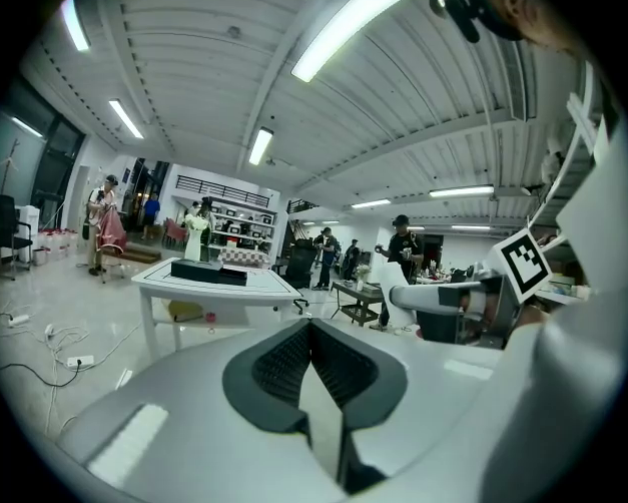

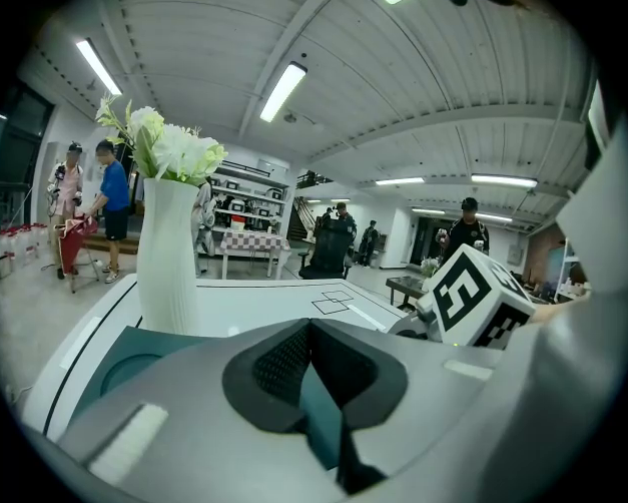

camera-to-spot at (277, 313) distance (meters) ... 0.35
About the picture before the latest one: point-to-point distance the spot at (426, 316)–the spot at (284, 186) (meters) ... 5.05
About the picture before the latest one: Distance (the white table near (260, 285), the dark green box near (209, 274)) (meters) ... 0.29
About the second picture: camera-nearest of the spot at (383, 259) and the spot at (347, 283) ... spot at (347, 283)
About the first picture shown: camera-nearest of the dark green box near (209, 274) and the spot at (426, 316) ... spot at (426, 316)
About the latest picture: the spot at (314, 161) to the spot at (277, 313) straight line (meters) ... 4.17
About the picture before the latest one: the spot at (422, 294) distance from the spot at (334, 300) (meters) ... 3.38
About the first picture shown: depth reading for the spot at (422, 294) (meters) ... 0.16
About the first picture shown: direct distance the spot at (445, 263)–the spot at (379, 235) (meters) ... 3.23
